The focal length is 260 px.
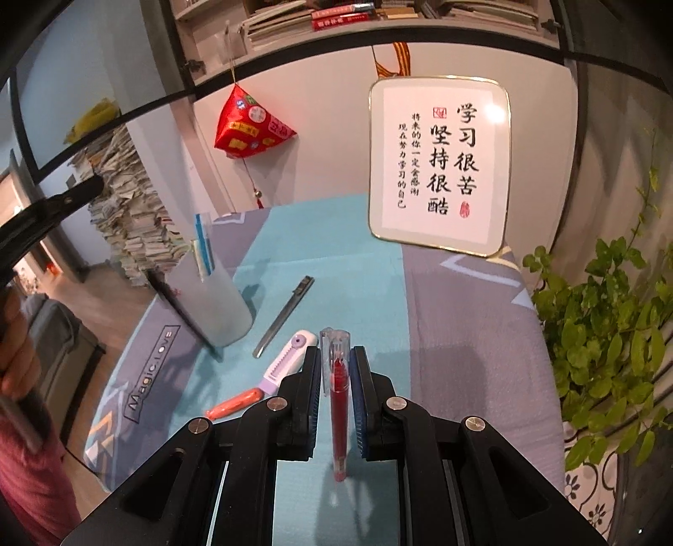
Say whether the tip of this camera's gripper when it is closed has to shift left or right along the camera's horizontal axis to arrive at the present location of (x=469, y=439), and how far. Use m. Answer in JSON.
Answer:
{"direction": "right", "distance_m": 0.038}

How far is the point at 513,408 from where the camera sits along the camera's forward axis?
17.1 centimetres

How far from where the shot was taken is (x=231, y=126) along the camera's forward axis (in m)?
0.456

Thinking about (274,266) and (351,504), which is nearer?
(351,504)

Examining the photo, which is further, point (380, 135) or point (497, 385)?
point (380, 135)

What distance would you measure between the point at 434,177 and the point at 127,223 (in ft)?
4.687

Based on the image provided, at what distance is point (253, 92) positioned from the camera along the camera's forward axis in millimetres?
497

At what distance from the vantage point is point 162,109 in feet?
1.564

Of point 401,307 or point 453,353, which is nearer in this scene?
point 453,353

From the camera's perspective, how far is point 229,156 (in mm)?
618

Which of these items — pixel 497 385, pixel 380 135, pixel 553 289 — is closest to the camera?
pixel 497 385

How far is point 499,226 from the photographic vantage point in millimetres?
275

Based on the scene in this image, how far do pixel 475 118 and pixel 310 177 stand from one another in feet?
1.657

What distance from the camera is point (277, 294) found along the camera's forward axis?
33.6 centimetres

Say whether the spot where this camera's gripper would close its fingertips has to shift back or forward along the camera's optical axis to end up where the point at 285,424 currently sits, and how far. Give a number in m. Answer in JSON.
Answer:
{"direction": "back", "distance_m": 0.055}

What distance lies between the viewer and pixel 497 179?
0.255 m

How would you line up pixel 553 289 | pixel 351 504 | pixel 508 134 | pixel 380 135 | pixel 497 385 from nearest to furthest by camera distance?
pixel 351 504, pixel 497 385, pixel 508 134, pixel 380 135, pixel 553 289

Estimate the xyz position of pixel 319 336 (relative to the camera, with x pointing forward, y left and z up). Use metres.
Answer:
(0.276, 0.017, -0.054)

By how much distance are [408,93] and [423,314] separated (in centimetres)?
28.9

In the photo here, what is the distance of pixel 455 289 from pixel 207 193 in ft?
2.396

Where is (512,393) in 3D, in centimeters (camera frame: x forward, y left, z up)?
(18.1, -16.2, -9.7)

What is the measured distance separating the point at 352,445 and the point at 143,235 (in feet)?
4.449

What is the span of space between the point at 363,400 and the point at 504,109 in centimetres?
35.2

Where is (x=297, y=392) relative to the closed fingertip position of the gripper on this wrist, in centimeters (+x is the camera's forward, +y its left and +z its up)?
(-4.3, 1.4, -0.1)

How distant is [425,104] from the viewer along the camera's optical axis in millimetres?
261

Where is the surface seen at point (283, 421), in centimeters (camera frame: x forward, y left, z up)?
(7.4, 1.6, -4.3)

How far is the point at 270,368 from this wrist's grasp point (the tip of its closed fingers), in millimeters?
138
